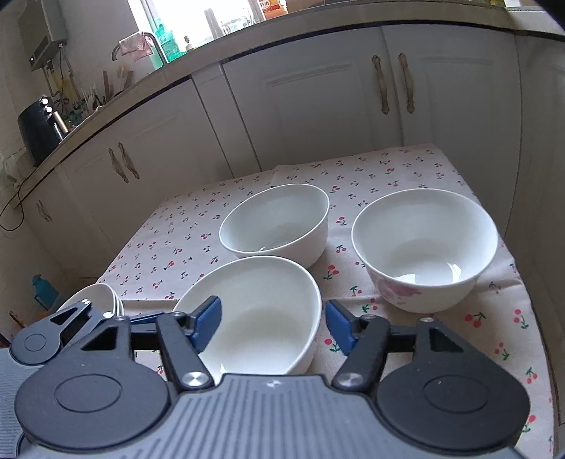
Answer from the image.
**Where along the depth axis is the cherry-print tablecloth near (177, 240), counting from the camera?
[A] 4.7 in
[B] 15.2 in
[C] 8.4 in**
[B] 15.2 in

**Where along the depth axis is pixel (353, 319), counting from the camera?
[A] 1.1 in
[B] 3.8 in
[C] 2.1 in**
[B] 3.8 in

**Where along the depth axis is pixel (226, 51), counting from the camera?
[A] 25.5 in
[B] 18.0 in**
[B] 18.0 in

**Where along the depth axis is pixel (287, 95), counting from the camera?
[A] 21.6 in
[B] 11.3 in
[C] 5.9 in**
[A] 21.6 in

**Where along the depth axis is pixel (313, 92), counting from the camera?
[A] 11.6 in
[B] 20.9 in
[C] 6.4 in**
[B] 20.9 in

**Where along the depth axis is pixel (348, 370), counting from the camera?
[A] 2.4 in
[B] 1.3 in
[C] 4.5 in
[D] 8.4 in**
[A] 2.4 in

